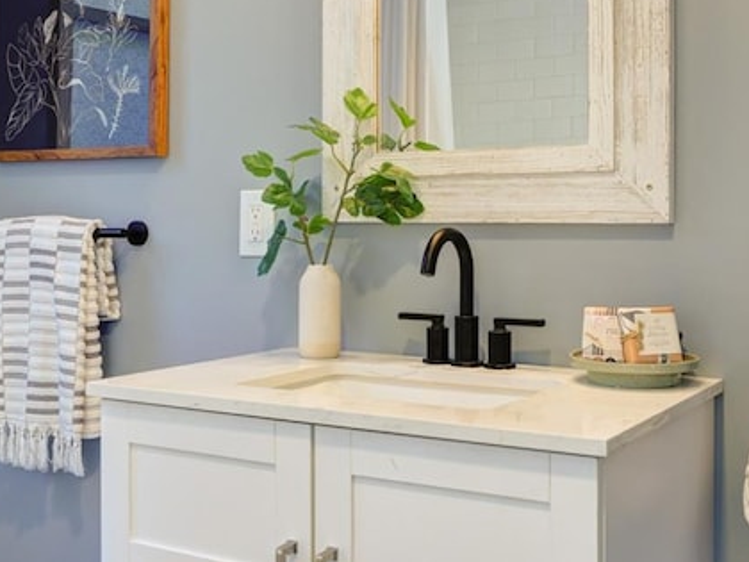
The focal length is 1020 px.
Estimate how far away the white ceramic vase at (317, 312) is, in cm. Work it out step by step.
Opposite edges: (320, 263), (319, 360)
Real size ~ 17.3 cm
Size in pixels = sqrt((320 - 319)**2 + (360 - 263)**2) = 97 px
Depth = focal length * real size / size in pixels = 1020 * 17.3 / 97 = 181.9 cm
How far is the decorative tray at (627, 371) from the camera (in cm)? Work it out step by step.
Opposite edges: (573, 368), (696, 370)
Real size ~ 17.6 cm
Size in pixels = sqrt((696 - 573)**2 + (370 - 368)**2) = 123 px
Depth = focal length * real size / size in pixels = 1020 * 17.6 / 123 = 146.0 cm
